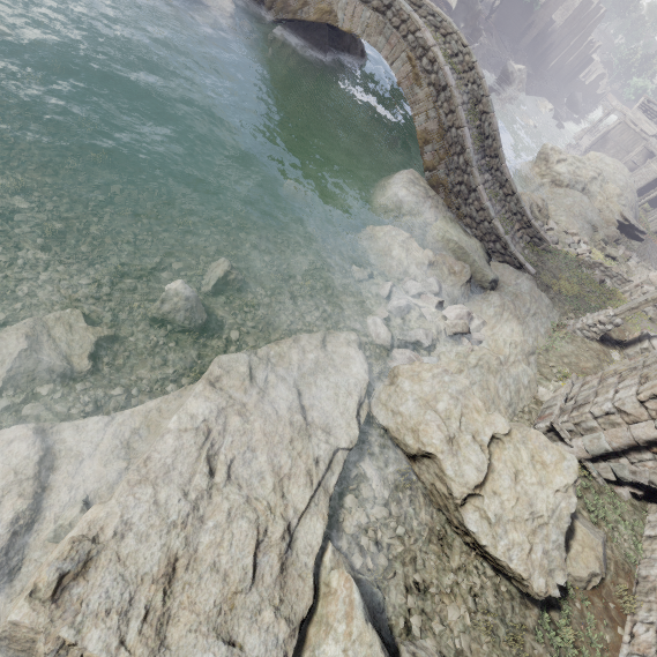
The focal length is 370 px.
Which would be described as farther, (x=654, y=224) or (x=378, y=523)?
(x=654, y=224)

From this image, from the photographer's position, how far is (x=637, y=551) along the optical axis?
7795 millimetres

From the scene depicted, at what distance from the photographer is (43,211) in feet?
26.0

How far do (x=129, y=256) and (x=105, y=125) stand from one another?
4708 mm

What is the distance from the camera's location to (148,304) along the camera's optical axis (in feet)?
25.7

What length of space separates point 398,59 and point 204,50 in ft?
24.3

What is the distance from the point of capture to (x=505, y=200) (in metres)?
16.8

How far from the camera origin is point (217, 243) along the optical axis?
9636 millimetres

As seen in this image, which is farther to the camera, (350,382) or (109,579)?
(350,382)

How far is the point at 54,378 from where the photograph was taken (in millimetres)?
6273

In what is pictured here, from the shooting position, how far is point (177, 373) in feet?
23.6

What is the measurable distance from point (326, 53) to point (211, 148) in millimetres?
8905

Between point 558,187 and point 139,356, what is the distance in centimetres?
2907

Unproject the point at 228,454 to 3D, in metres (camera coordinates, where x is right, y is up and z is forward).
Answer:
(-1.59, -1.99, 6.00)

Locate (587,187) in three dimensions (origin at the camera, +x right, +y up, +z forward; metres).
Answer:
(18.93, 10.35, 26.20)

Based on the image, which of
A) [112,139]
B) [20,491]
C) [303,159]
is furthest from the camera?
[303,159]

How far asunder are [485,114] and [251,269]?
1330 centimetres

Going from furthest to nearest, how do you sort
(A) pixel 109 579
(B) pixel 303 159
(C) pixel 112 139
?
1. (B) pixel 303 159
2. (C) pixel 112 139
3. (A) pixel 109 579

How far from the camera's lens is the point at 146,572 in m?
4.65

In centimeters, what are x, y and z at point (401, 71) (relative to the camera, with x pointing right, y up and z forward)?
(273, 968, 1342)

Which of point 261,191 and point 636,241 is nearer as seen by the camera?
point 261,191

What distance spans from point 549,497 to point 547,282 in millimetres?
11580

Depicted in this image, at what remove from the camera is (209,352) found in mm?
7732
